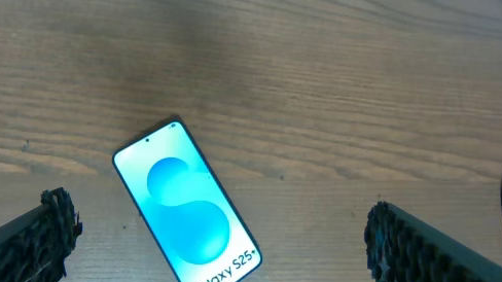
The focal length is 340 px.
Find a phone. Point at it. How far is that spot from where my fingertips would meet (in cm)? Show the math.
Where the fingertips would meet: pixel (218, 221), depth: about 9.5 cm
Phone: pixel (202, 235), depth: about 30.5 cm
Forward = object depth - fingertip depth = 30.5 - 9.5 = 21.0 cm
Right of the fingertips: about -1.7 cm
Down from the fingertips: about 8.7 cm
Distance = sqrt(forward^2 + right^2 + down^2) = sqrt(21.0^2 + (-1.7)^2 + 8.7^2) = 22.8 cm
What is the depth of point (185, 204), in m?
0.311
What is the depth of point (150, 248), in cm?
30.2
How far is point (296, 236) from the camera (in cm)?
33.0
